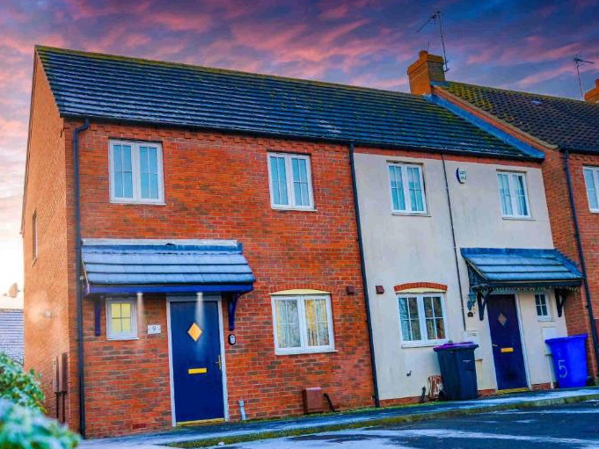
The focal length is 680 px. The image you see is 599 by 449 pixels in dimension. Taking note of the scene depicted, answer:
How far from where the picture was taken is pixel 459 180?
1852cm

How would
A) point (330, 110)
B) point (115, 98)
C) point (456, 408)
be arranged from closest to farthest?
point (456, 408), point (115, 98), point (330, 110)

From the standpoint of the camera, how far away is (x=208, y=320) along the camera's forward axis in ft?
46.8

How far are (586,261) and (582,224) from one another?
1102 mm

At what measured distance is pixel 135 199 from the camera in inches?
567

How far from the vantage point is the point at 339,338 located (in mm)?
15492

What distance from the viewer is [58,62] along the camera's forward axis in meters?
16.9

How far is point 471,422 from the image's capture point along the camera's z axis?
10.8 metres

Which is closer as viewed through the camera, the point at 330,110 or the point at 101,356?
the point at 101,356

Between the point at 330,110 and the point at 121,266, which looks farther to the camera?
the point at 330,110

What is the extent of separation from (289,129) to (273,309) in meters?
4.61

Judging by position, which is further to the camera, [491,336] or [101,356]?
[491,336]

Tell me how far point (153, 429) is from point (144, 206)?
458 cm

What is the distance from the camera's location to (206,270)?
45.8 ft

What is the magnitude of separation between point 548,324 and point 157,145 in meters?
11.6

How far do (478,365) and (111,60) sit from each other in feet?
40.7

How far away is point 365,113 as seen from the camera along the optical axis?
19.6 m

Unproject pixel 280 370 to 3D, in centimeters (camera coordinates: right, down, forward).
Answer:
(-42, 319, 1463)

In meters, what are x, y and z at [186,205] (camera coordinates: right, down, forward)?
(-2.47, -0.42, 14.78)

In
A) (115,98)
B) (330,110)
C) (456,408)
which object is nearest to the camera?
(456,408)

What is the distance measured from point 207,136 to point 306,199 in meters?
2.79

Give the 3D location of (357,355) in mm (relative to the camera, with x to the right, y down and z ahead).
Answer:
(1351, 3051, 15593)

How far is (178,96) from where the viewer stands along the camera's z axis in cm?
1672
